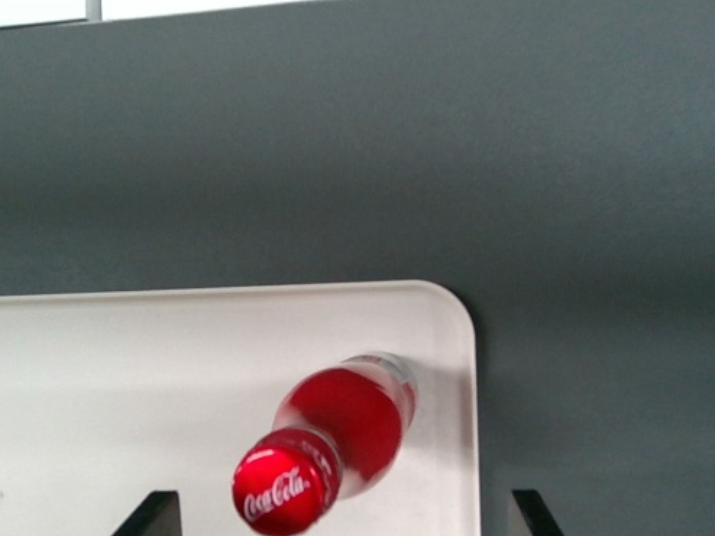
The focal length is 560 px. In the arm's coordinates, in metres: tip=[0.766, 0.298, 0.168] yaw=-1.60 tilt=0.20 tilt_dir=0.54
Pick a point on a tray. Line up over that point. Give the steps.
Tray: pixel (54, 409)
Going straight down, the gripper lands at: (341, 497)
Gap right in the image ≈ -0.219 m
Gap up in the image ≈ 0.001 m
Image right, in the arm's axes = (cos(yaw), sin(yaw)) = (cos(-1.60), sin(-1.60)) = (-0.029, -1.000)
Image up, in the arm's axes = (-sin(yaw), cos(yaw)) = (1.000, -0.029)
Move = gap right × image right + gap up × image up = -0.219 × (-0.029, -1.000) + 0.001 × (1.000, -0.029) = (0.007, 0.219) m
Target = tip + move = (0.766, 0.298) + (0.007, 0.219) = (0.773, 0.517) m
Distance to move = √(0.007² + 0.219²) = 0.219 m
Lined up before the move (within 0.02 m)? 0.219 ≥ 0.02, so no
